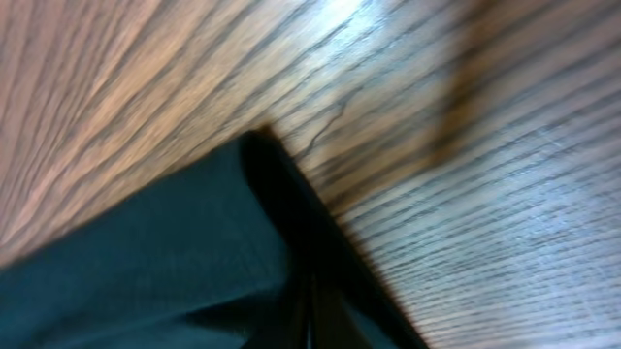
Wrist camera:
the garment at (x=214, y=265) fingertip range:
2 in
